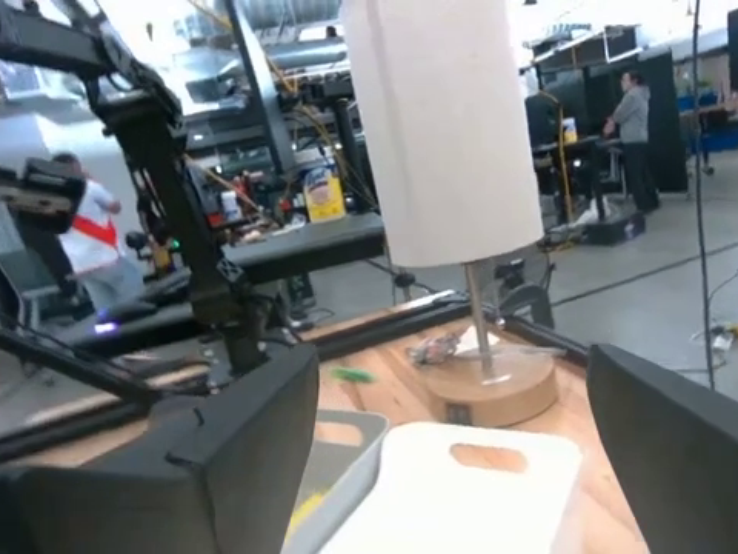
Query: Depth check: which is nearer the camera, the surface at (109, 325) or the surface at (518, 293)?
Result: The surface at (518, 293)
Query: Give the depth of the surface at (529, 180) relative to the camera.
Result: 17.1 inches
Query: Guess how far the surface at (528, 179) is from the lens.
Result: 17.0 inches
